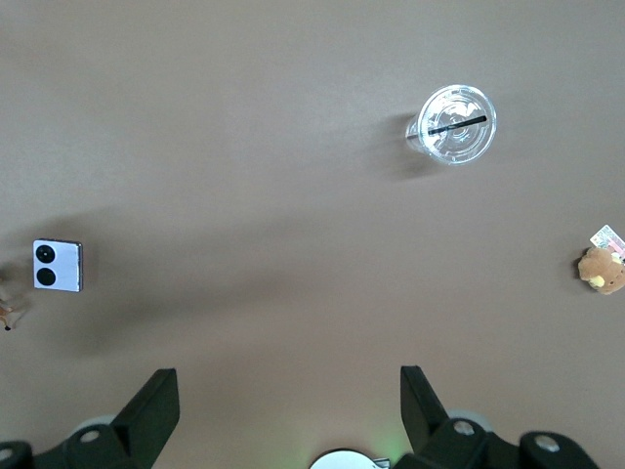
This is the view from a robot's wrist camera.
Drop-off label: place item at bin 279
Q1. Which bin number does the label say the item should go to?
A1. The label says the item should go to bin 279.

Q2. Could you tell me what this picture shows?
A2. A camera looks down past black gripper fingers at a plain greyish-beige surface with a few scattered items, including a clear plastic cup, a pale phone-like device and a small brown plush toy.

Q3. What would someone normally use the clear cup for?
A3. Holding a drink

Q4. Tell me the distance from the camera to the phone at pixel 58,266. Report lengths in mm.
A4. The estimated depth of the phone at pixel 58,266 from the camera is 619 mm.

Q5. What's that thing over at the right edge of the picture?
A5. It's a small brown plush toy with a tag attached.

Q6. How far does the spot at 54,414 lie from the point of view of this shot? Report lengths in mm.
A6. The scene depth at the spot at 54,414 is 696 mm.

